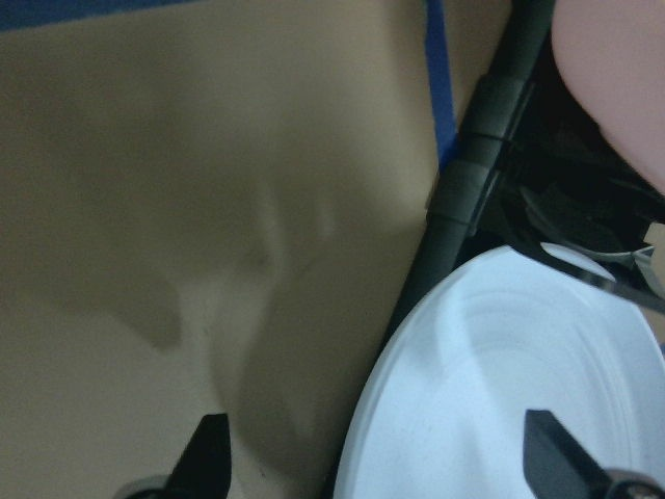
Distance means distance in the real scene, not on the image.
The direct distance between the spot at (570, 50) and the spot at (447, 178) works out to 0.066 meters.
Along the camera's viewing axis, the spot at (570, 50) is 0.132 meters out.
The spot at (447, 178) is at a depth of 0.189 meters.
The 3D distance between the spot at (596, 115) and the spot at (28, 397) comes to 0.189 meters.
